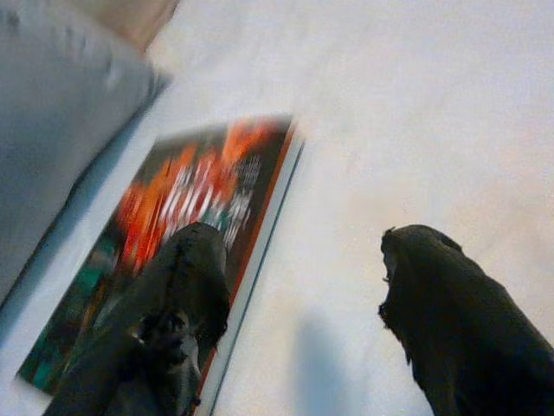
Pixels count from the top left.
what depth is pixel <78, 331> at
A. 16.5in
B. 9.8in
B

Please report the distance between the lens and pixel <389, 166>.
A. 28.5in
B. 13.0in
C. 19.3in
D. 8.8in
D

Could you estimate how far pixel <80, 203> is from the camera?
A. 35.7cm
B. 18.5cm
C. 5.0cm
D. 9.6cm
A

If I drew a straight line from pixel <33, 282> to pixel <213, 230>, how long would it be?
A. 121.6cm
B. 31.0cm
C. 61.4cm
B

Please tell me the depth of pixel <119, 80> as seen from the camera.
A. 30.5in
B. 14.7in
B

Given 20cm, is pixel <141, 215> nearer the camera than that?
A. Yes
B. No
B

